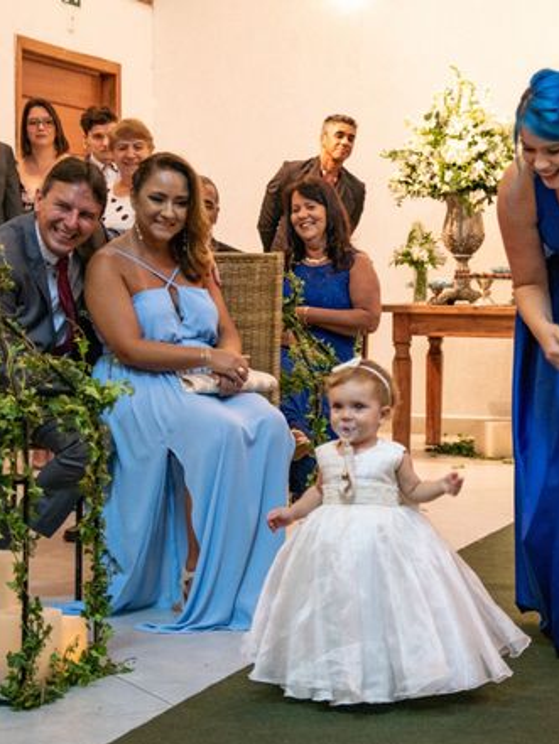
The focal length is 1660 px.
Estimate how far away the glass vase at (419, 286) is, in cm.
911.7
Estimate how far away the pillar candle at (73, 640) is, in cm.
395.9
